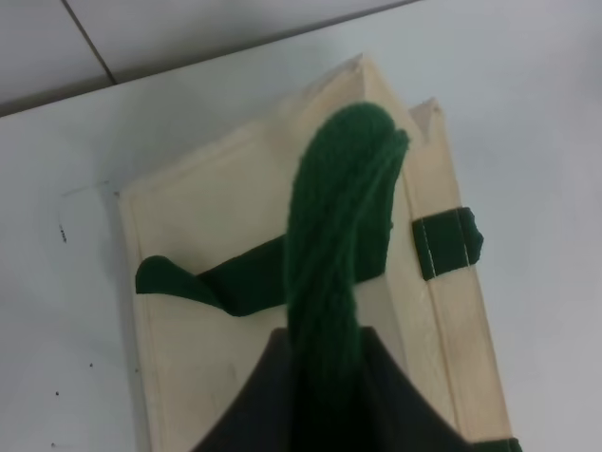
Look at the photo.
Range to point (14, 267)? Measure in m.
approximately 0.45 meters
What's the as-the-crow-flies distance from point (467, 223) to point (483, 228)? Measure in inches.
approximately 1 inch
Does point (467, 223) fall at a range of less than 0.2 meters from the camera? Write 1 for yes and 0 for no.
0
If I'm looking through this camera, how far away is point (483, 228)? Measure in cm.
approximately 44 centimeters
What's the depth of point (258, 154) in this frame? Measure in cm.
approximately 42 centimeters
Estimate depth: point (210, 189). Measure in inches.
approximately 17 inches
